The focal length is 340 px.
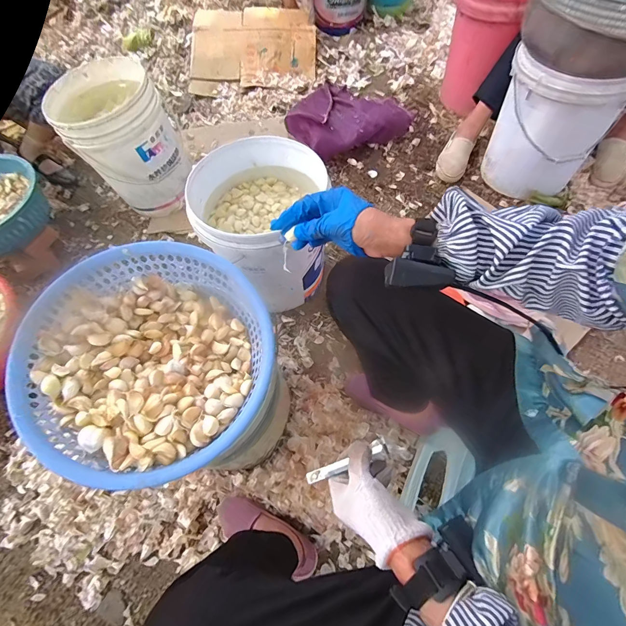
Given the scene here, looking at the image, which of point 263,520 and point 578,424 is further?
point 263,520

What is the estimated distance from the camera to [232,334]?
57.0 cm

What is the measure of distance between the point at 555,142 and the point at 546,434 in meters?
0.94

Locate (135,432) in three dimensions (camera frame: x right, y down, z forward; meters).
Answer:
(-0.240, 0.162, 0.458)

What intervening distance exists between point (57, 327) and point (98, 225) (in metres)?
0.87

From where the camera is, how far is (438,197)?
1.14m

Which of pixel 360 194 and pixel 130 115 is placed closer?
pixel 130 115

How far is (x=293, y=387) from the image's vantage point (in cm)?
84.6

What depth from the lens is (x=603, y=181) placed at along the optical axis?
1106 millimetres

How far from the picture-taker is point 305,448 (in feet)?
2.38

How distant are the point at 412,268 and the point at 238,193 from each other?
0.63m

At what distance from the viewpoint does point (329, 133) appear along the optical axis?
1238 mm

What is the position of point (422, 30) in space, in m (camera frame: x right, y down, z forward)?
(0.533, -1.380, 1.656)

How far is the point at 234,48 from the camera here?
154.1 centimetres

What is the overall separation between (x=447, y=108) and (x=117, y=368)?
4.917 feet

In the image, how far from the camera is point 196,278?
589 mm

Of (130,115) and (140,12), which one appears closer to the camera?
(130,115)

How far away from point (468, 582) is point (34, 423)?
1.752ft

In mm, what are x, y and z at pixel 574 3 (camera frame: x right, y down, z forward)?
(548, -648, 711)

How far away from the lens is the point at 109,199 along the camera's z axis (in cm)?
126.8

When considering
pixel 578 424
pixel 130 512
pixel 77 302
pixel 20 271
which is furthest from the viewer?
pixel 20 271

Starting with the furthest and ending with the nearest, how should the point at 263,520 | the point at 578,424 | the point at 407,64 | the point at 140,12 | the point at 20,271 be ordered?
the point at 140,12, the point at 407,64, the point at 20,271, the point at 263,520, the point at 578,424

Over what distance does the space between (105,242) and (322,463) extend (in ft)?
3.42
